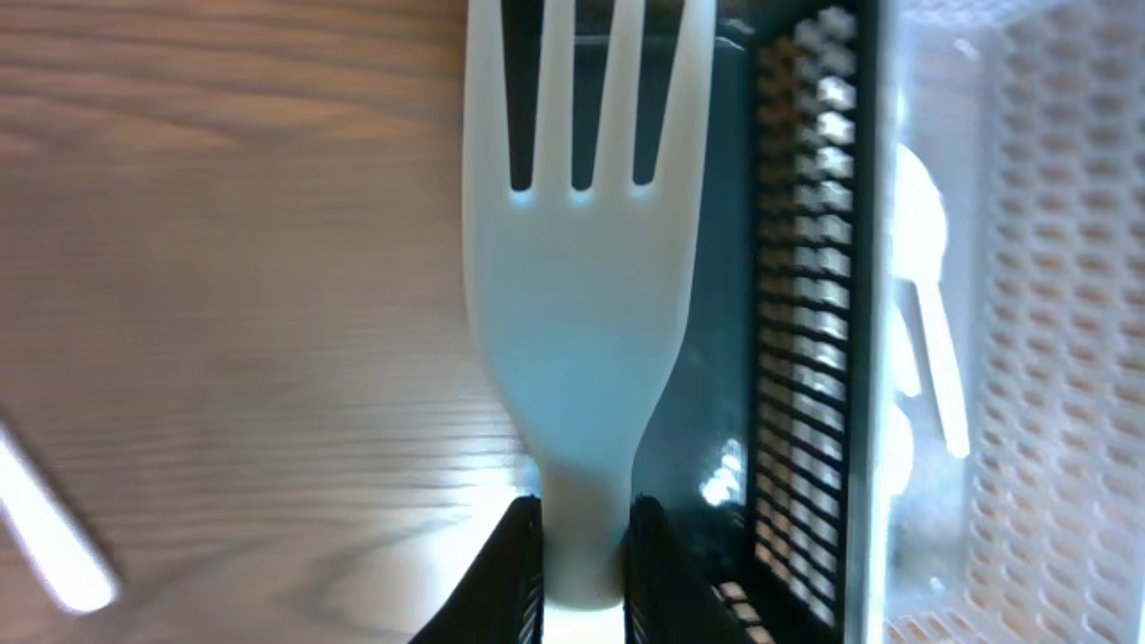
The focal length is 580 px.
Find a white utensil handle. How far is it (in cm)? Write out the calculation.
Pixel: (68, 566)
Opposite edges: (16, 540), (63, 508)
Size in the image = sqrt((63 - 16)**2 + (540 - 508)**2) = 57 px
Physical size ~ 2.4 cm
Depth = focal length * physical size / size in the image = 580 * 2.4 / 57 = 24.4 cm
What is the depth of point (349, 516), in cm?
27.7
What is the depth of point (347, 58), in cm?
24.6
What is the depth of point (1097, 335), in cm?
25.1
